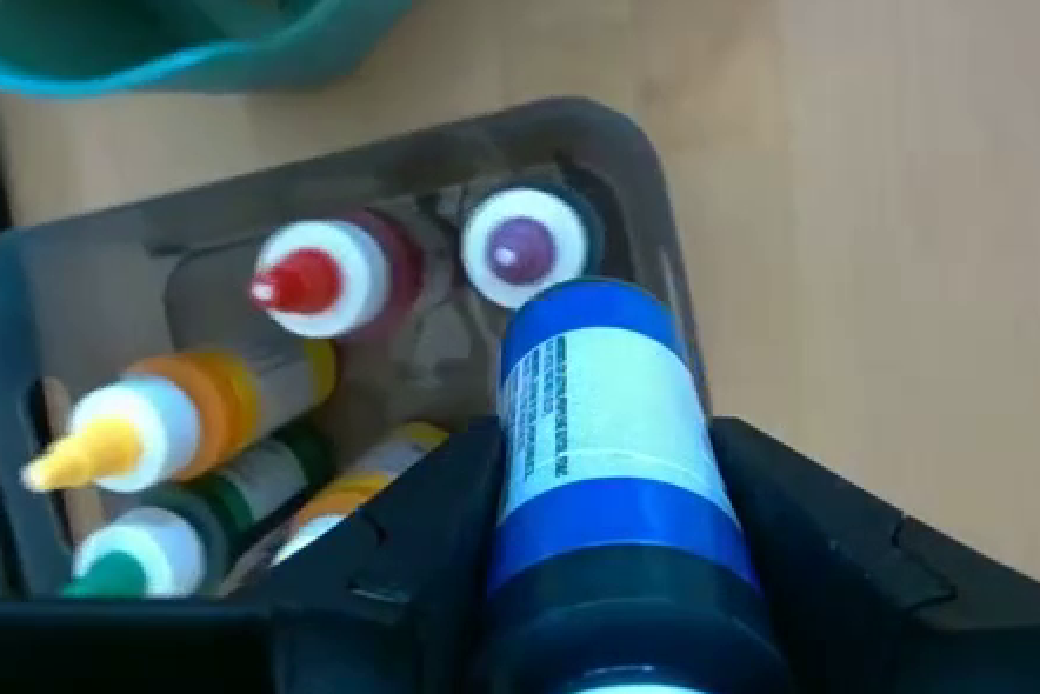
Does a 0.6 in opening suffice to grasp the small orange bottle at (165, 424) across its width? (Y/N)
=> N.
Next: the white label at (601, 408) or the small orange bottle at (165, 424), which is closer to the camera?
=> The white label.
